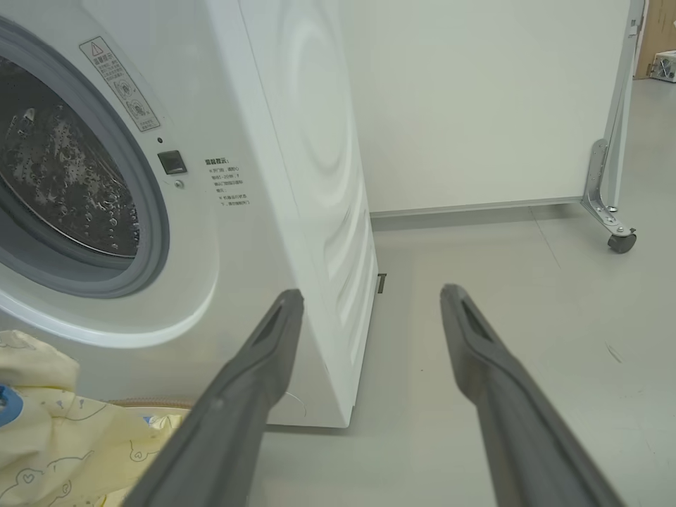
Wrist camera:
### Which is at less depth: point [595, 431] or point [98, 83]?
point [98, 83]

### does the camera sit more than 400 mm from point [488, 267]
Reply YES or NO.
YES.

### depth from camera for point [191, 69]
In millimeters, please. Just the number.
277

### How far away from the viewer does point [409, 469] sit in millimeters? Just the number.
506

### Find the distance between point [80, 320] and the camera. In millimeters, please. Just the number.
541

